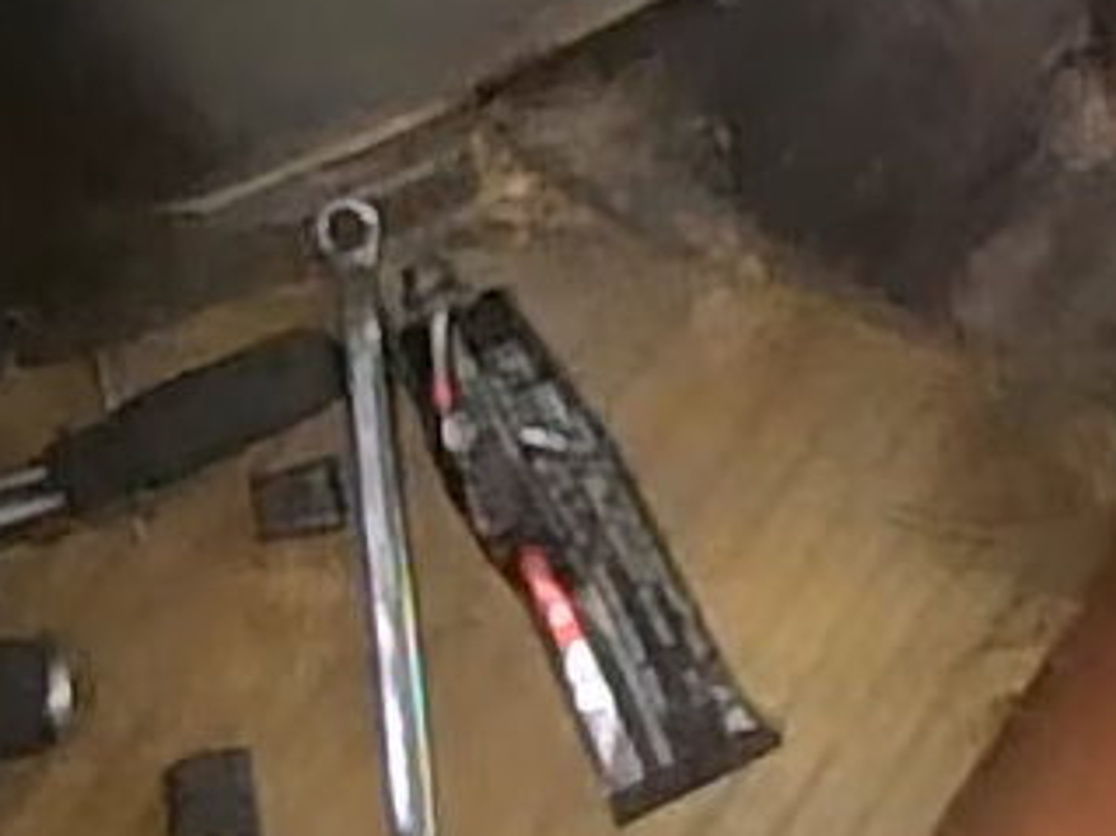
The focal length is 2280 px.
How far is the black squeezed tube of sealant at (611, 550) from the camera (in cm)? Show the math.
Edge pixels: (432, 277), (702, 792)
Physical size ≈ 13.9 cm
Size in the image = √((702 − 432)² + (792 − 277)²) = 581 px
Depth = focal length × physical size ÷ size in the image = 2280 × 13.9 ÷ 581 = 54.5 cm
